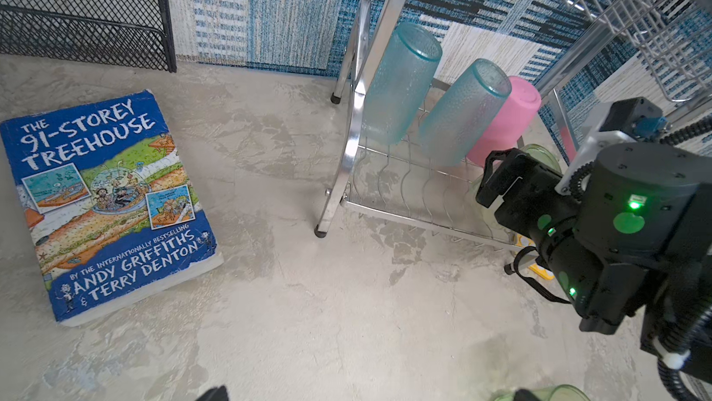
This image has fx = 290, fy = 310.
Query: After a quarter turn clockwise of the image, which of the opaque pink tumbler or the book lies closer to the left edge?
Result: the book
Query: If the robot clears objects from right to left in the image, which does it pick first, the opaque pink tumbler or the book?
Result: the opaque pink tumbler
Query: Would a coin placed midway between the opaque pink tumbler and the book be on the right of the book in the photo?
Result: yes
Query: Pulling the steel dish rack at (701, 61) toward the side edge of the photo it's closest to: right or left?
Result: right
